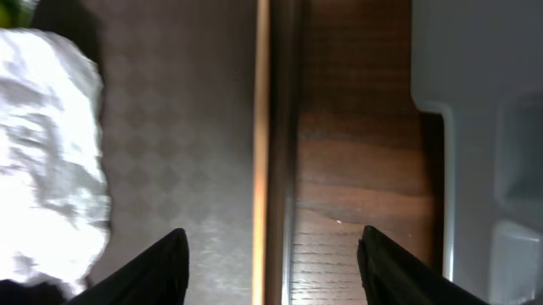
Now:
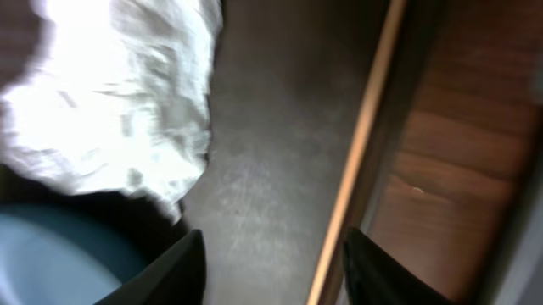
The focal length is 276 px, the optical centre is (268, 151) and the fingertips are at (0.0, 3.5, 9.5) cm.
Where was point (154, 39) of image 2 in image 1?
[18, 108]
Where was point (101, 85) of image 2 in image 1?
out of view
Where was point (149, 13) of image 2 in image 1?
[3, 84]
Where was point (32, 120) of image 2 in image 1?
out of view
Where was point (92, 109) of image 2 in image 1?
out of view
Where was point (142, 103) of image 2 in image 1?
[14, 176]
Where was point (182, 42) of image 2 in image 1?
[56, 107]
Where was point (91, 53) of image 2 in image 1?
out of view
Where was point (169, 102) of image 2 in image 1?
[47, 170]
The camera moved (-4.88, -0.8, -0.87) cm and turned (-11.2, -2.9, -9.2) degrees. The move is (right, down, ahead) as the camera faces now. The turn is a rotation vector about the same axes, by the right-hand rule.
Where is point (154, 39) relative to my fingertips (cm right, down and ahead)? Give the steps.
In image 1: (18, 108)
Lens distortion: small
Corrected for the turn = (18, 108) rotated by (11.2, 2.9, 9.2) degrees = (42, 13)
Shift in x = 42 - 154 = -112 px
Pixels from centre = 42 - 268 = -226 px
Depth = (focal length * move right - pixels from centre * move ahead) / shift = (276 * (-4.88) - (-226) * (-0.87)) / (-112) = (-1346.88 - 196.62) / (-112) = -1543.5 / (-112) = 13.8 cm
Right of the camera = (x - centre x) * depth / focal length = (154 - 268) * 13.8 / 276 = -5.7 cm
Down from the camera = (y - centre y) * depth / focal length = (39 - 151) * 13.8 / 276 = -5.6 cm
Offset = (right, down, depth) - fingertips = (-5.7, -5.6, 13.8) - (0.0, 3.5, 9.5) = (-5.7, -9.1, 4.3) cm
Between the fingers? no
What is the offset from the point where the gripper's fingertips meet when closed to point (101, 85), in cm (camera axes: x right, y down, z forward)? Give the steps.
In image 1: out of view, so can't triangulate
Depth ≈ 13.5 cm
Right of the camera = (x - centre x) * depth / focal length = (101 - 268) * 13.5 / 276 = -8.2 cm
Down from the camera = (y - centre y) * depth / focal length = (85 - 151) * 13.5 / 276 = -3.2 cm
Offset = (right, down, depth) - fingertips = (-8.2, -3.2, 13.5) - (0.0, 3.5, 9.5) = (-8.2, -6.7, 4.0) cm
Between the fingers? no
